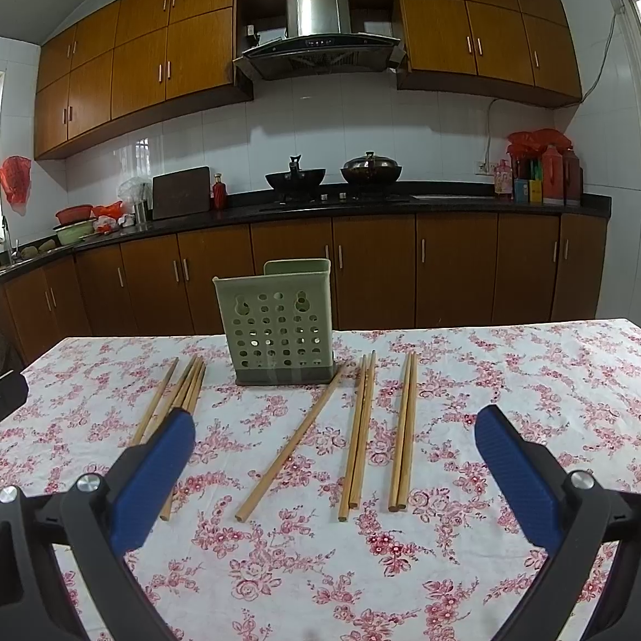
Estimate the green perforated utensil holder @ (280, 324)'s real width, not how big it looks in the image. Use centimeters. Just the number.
13.1
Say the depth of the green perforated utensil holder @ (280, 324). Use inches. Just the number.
15.4
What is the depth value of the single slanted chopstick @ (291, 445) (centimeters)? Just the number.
31.4
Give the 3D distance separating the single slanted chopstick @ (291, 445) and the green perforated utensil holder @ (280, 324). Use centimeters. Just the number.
14.3
